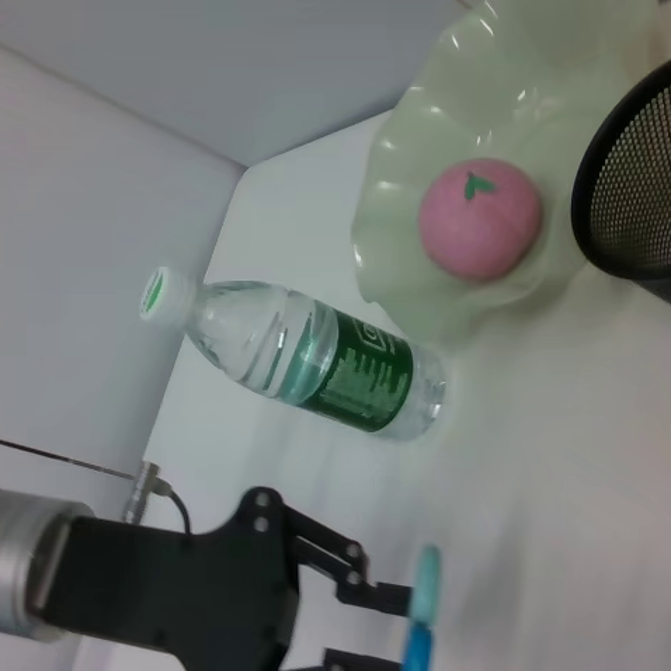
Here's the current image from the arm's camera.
Prompt: In this image, is the bottle narrower than 1 inch?
(A) No
(B) Yes
Response: A

Prompt: Do you think the bottle or the fruit plate is closer to the camera?
(A) the bottle
(B) the fruit plate
Response: A

Prompt: Sanity check: how long is the bottle really?
(A) 2.0 inches
(B) 3.0 inches
(C) 7.1 inches
(D) 4.6 inches
Response: C

Prompt: Not the pixel distance, the real one: how far is the bottle near column 298, row 351 from the fruit plate near column 518, row 84?
(A) 8.6 inches
(B) 5.3 inches
Response: A

